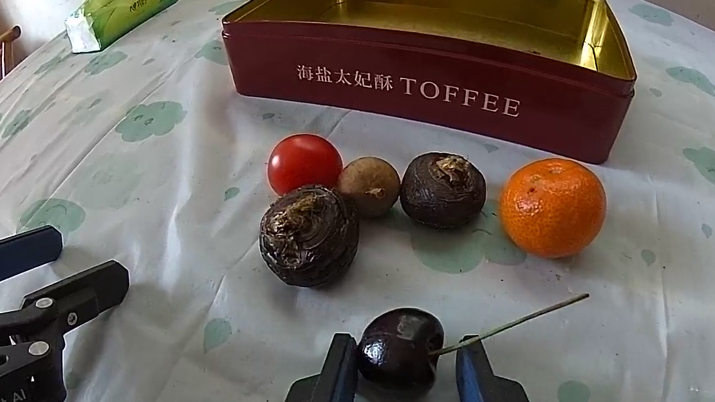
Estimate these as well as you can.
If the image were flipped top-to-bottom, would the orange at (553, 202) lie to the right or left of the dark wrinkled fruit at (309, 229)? Right
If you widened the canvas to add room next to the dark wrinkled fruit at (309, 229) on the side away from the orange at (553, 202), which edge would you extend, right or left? Left
